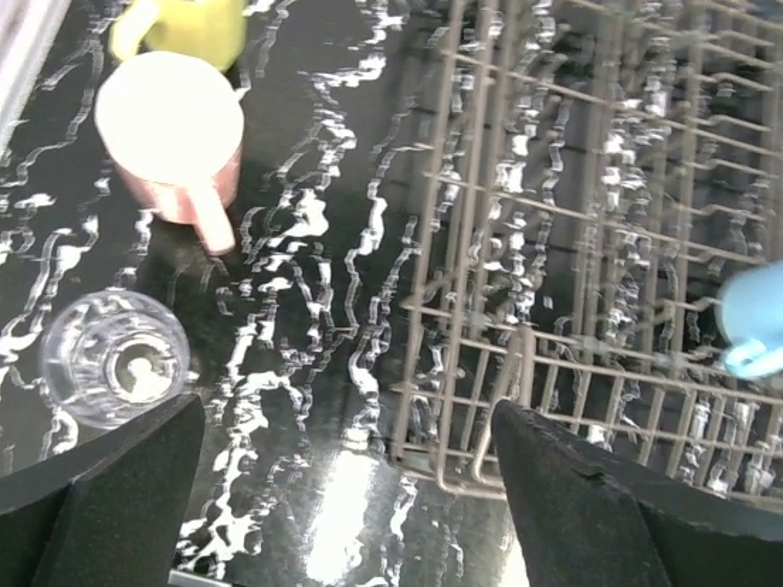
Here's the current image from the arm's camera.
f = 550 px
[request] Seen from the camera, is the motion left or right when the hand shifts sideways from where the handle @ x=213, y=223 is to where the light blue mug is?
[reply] right
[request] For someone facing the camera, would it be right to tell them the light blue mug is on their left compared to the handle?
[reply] yes
